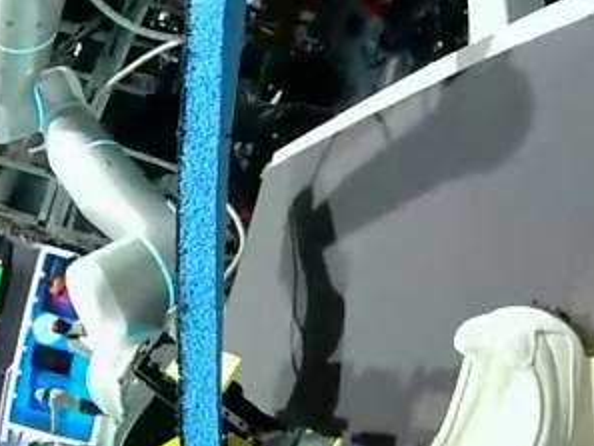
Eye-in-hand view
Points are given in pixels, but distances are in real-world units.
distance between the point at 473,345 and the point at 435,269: 0.22 meters
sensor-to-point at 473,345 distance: 0.21 meters
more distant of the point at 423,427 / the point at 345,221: the point at 345,221
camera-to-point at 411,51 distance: 1.91 meters
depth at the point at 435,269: 0.43 meters
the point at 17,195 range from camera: 1.84 meters
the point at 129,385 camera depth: 0.34 meters
